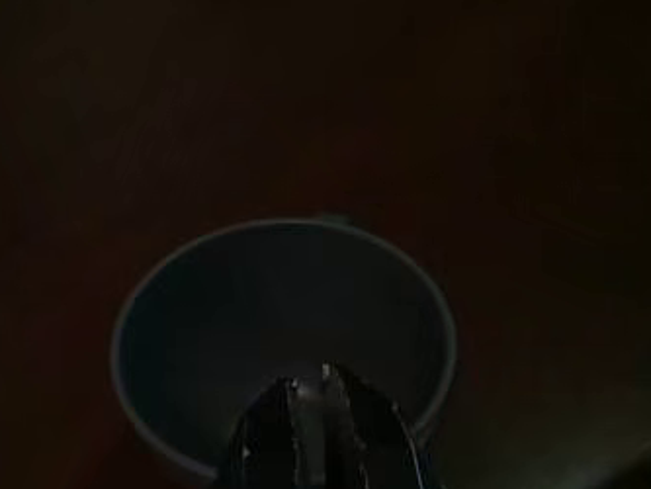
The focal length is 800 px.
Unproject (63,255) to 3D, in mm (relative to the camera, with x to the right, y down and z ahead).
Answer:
(-109, 4, 324)

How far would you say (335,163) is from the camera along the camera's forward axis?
365 millimetres

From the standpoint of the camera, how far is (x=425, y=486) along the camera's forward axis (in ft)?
0.265

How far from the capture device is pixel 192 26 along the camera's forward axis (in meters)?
0.457

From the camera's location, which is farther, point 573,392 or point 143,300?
point 573,392

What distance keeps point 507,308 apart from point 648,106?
15.0cm

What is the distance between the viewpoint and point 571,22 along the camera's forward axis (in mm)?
447

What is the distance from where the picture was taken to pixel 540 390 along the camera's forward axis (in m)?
0.276

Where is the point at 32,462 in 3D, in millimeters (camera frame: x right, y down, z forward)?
(-97, 72, 251)

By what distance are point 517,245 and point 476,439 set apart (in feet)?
0.297

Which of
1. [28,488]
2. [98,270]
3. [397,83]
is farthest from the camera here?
[397,83]

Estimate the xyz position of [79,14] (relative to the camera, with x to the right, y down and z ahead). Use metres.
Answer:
(-0.148, -0.138, 0.474)

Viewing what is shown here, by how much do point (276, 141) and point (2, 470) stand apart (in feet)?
0.643

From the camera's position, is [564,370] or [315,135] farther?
[315,135]

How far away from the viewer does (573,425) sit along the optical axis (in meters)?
0.266

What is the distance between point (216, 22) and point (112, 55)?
0.063 m

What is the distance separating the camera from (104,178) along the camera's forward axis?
361mm

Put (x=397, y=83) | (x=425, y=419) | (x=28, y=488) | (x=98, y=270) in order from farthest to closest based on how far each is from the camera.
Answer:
(x=397, y=83) > (x=98, y=270) > (x=28, y=488) > (x=425, y=419)

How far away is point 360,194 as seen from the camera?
0.349 metres

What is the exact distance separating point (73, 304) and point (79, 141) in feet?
0.363

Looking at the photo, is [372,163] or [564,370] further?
[372,163]

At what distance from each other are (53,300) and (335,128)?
15.7cm

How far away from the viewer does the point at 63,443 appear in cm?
25.6
